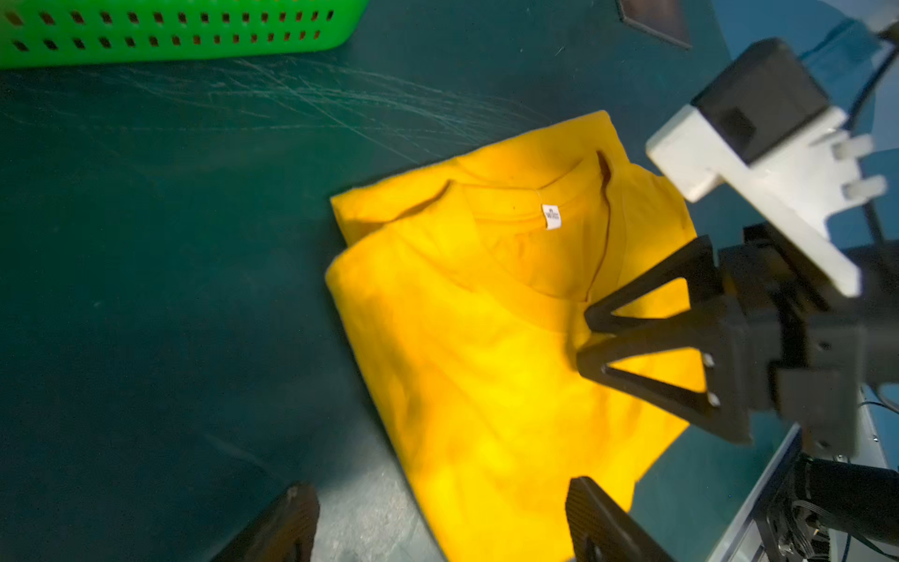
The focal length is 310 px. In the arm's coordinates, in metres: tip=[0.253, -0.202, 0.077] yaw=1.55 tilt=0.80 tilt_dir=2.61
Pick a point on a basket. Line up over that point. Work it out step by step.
Basket: pixel (295, 26)
Spot straight below the gripper: (392, 434)
Gap right in the picture ≈ -0.056 m
Gap up in the picture ≈ 0.170 m
Picture right, in the arm's axes = (cos(yaw), sin(yaw)) = (cos(1.55), sin(1.55)) = (0.021, 1.000)
Picture up, in the arm's axes = (-sin(yaw), cos(yaw)) = (-1.000, 0.021)
Move = gap right · picture right + gap up · picture up = -0.056 · (0.021, 1.000) + 0.170 · (-1.000, 0.021) = (-0.171, -0.052) m
Target = tip + move = (0.253, -0.202) + (-0.171, -0.052) = (0.082, -0.254) m
Distance to move = √((-0.171)² + (-0.052)²) = 0.179 m
Lined up to begin with (within 0.02 m)? 0.179 ≥ 0.02, so no
